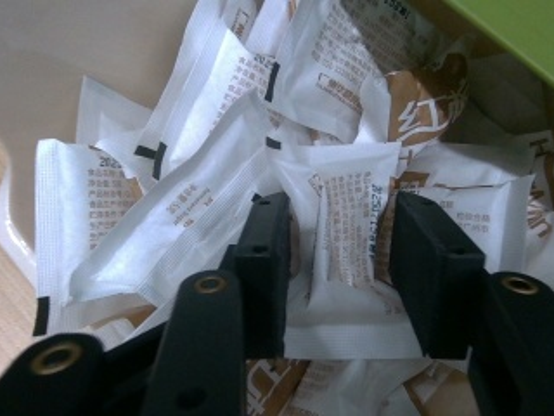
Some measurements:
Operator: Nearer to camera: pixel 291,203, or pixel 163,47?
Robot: pixel 291,203
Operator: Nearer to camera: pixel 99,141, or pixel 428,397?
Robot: pixel 428,397
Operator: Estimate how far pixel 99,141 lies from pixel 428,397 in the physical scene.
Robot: 0.106 m
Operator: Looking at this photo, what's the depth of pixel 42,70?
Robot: 0.100 m
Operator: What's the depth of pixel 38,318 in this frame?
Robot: 0.089 m
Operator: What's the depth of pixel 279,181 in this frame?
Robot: 0.092 m
